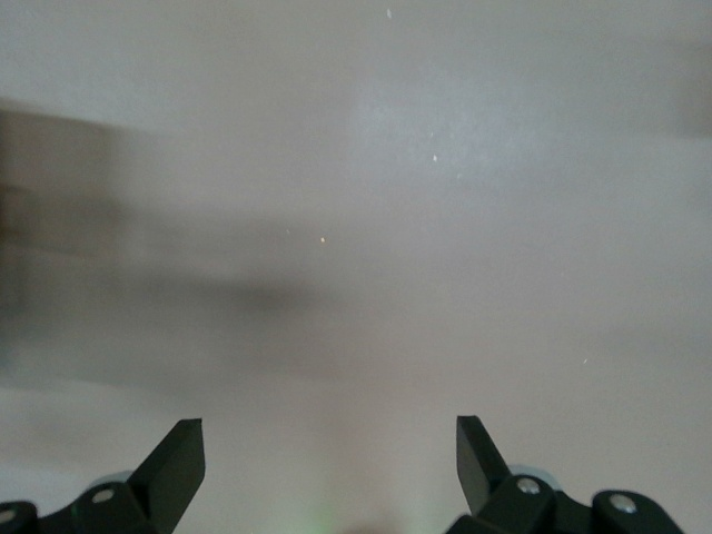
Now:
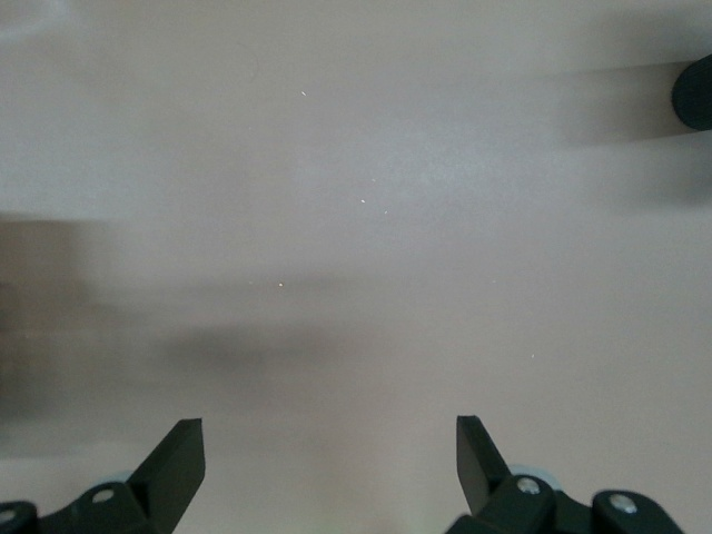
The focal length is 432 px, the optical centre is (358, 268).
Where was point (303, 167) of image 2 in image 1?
[374, 105]
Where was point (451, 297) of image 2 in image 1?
[511, 281]
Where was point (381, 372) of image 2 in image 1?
[418, 349]
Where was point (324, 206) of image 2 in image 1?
[390, 155]
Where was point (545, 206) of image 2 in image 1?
[639, 197]
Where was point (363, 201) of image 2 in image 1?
[435, 158]
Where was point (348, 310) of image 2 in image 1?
[395, 278]
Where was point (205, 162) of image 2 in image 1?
[260, 80]
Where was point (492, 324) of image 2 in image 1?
[549, 317]
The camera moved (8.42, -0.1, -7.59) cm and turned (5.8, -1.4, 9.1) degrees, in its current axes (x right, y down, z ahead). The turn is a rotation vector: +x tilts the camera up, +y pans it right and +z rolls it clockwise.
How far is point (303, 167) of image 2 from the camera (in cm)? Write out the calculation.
In image 1: (374, 105)
Lens distortion: small
With the camera's turn undone = (374, 105) rotated by (-5.8, 1.4, -9.1) degrees = (362, 152)
Disparity in x = 362 - 303 = 59 px
Pixels from centre = 362 - 358 = 4 px
Depth = (focal length * move right - pixels from centre * move ahead) / disparity = (432 * 8.42 - 4 * (-7.59)) / 59 = (3637.44 - (-30.36)) / 59 = 3667.8 / 59 = 62.2 cm
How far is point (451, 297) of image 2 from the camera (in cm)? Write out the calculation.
In image 1: (511, 281)
Lens distortion: small
With the camera's turn undone = (511, 281) rotated by (-5.8, 1.4, -9.1) degrees = (527, 300)
Disparity in x = 527 - 451 = 76 px
Pixels from centre = 527 - 358 = 169 px
Depth = (focal length * move right - pixels from centre * move ahead) / disparity = (432 * 8.42 - 169 * (-7.59)) / 76 = (3637.44 - (-1282.71)) / 76 = 4920.15 / 76 = 64.7 cm
